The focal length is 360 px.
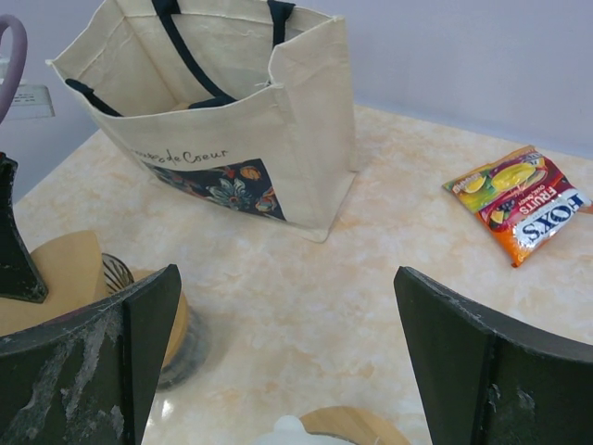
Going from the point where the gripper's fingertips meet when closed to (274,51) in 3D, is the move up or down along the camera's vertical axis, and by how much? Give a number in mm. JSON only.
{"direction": "up", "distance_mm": 188}

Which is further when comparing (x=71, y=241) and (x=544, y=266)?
(x=544, y=266)

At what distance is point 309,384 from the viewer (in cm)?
41.5

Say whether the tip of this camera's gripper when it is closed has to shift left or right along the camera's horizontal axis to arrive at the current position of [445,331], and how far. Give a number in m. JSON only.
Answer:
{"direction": "right", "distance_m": 0.046}

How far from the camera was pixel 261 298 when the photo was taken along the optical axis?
1.586 ft

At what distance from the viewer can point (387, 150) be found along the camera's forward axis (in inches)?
23.63

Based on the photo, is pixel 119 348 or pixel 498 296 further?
pixel 498 296

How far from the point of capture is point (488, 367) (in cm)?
8.1

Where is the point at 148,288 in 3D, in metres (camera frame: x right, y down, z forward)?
(-0.048, 0.020, 0.117)

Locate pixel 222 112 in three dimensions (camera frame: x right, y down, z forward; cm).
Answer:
(-6.7, -10.3, 33.0)

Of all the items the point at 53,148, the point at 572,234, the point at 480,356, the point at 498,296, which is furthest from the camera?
the point at 53,148

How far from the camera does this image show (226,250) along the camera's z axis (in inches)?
21.05

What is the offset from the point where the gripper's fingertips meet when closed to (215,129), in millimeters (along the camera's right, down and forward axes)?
(-76, -114, 206)

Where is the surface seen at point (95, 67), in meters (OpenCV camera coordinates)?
(-0.262, -0.207, 0.470)

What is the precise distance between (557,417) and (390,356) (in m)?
0.383

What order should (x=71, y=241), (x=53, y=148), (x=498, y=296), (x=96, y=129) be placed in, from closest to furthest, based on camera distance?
(x=71, y=241) < (x=498, y=296) < (x=53, y=148) < (x=96, y=129)

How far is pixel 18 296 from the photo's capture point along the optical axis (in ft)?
0.946

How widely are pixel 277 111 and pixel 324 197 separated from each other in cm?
16.7

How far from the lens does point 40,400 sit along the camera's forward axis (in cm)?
6.7

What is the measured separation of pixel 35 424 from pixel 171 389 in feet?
1.356

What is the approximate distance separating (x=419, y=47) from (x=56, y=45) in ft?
2.142

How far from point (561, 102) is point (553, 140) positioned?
6.8cm

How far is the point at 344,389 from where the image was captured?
0.406 meters

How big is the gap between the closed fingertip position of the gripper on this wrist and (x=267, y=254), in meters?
0.375

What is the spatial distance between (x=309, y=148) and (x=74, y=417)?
0.351 meters

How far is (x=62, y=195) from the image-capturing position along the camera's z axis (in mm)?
653
